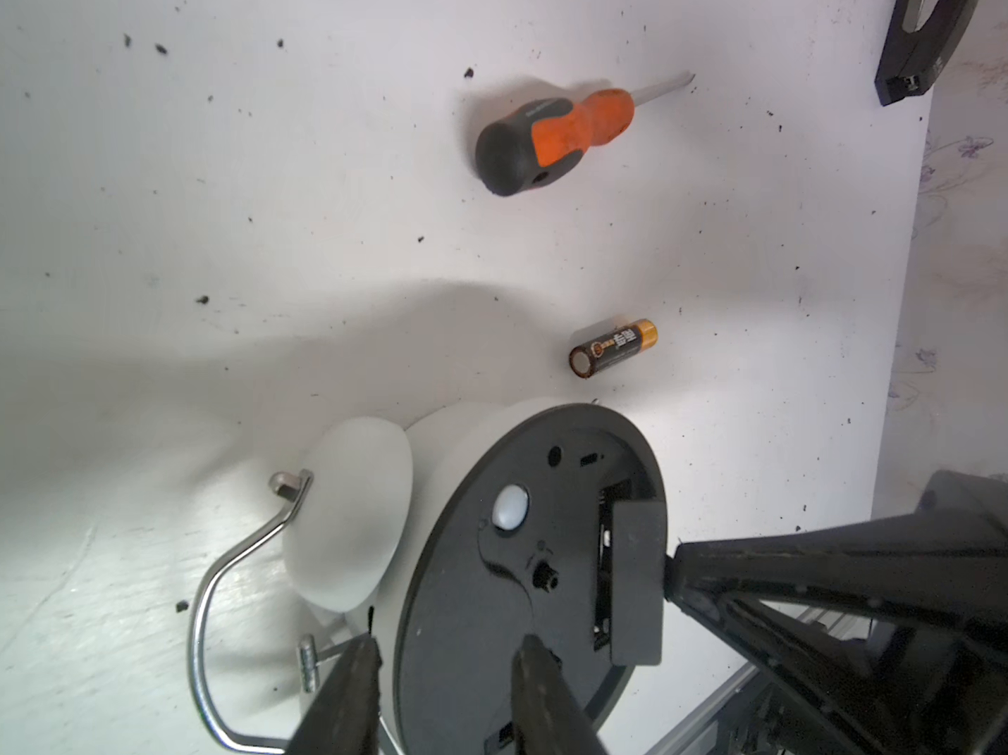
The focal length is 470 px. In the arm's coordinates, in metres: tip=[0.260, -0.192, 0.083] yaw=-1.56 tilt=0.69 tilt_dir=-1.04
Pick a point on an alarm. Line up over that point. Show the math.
Alarm: pixel (519, 603)
Spot straight below the gripper: (398, 609)
Error right in the picture ≈ 0.038 m
Error up in the picture ≈ -0.011 m
Picture right, in the arm's axes = (cos(yaw), sin(yaw)) = (cos(-1.56), sin(-1.56)) = (0.011, -1.000)
Picture up, in the arm's axes = (-sin(yaw), cos(yaw)) = (1.000, 0.011)
Move = error right × picture right + error up × picture up = 0.038 × (0.011, -1.000) + (-0.011) × (1.000, 0.011) = (-0.011, -0.038) m
Goal = tip + move = (0.260, -0.192) + (-0.011, -0.038) = (0.249, -0.230) m
Distance to move = √((-0.011)² + (-0.038)²) = 0.040 m
Lined up to begin with (within 0.02 m)? 0.040 ≥ 0.02, so no
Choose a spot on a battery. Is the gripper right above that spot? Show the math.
Battery: pixel (613, 347)
Spot straight below the gripper: (398, 609)
Error right in the picture ≈ 0.135 m
Error up in the picture ≈ 0.051 m
Picture right, in the arm's axes = (cos(yaw), sin(yaw)) = (cos(-1.56), sin(-1.56)) = (0.011, -1.000)
Picture up, in the arm's axes = (-sin(yaw), cos(yaw)) = (1.000, 0.011)
Move = error right × picture right + error up × picture up = 0.135 × (0.011, -1.000) + 0.051 × (1.000, 0.011) = (0.052, -0.134) m
Goal = tip + move = (0.260, -0.192) + (0.052, -0.134) = (0.312, -0.326) m
Distance to move = √(0.052² + (-0.134)²) = 0.144 m
Lined up (within 0.02 m)? 0.144 ≥ 0.02, so no
